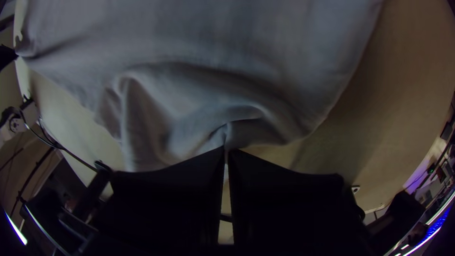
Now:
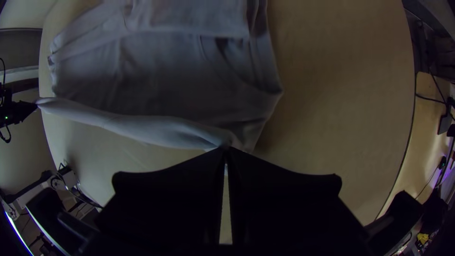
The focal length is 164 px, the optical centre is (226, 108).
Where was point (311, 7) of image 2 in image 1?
out of view
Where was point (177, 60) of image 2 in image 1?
out of view
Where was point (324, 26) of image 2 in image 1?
out of view
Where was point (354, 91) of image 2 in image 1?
out of view
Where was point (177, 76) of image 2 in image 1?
out of view
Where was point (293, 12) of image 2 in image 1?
out of view
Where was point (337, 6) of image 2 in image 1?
out of view
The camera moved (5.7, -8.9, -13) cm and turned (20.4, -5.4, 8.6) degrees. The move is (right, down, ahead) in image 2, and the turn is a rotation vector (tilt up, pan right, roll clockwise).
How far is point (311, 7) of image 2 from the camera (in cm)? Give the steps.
Same point in image 1: out of view, so can't triangulate
Depth ≈ 16.3 cm
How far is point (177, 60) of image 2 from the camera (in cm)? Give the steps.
Same point in image 1: out of view, so can't triangulate
Depth ≈ 20.5 cm
